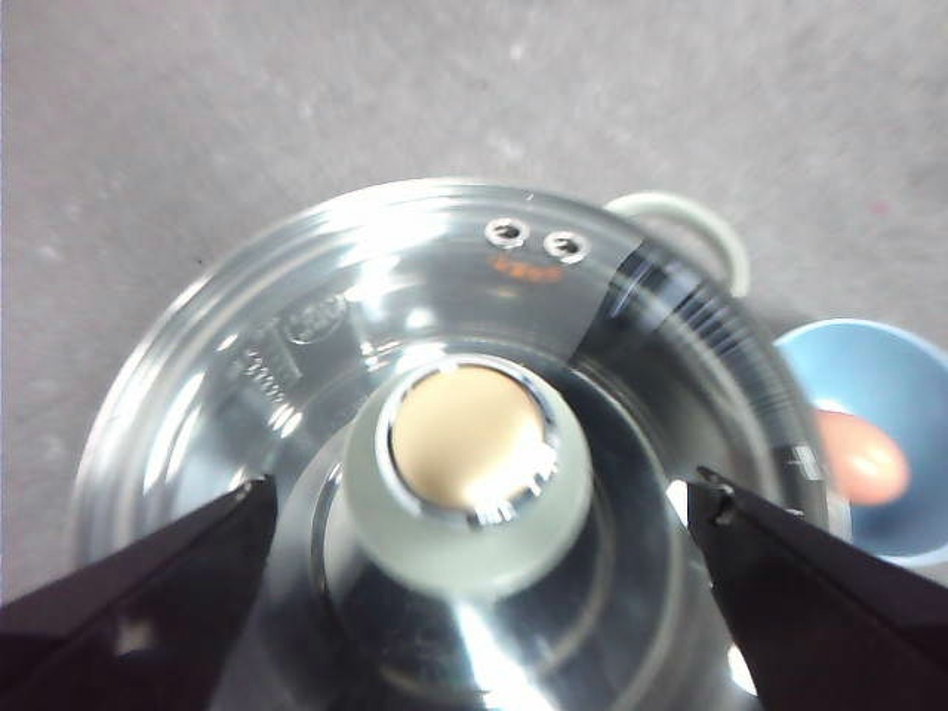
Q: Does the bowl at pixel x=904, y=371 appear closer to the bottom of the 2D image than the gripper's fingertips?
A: No.
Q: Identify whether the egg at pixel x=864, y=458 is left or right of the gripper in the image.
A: Right.
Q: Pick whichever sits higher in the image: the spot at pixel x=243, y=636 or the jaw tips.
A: The jaw tips.
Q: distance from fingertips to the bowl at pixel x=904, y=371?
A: 29.7 cm.
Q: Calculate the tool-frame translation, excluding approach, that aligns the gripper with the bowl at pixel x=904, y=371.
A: Right: 21.1 cm, down: 5.4 cm.
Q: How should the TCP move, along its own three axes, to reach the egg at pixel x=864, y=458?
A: Right: 18.3 cm, down: 8.9 cm, forward: 17.4 cm.
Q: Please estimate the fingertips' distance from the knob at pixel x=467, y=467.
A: 3.1 cm.
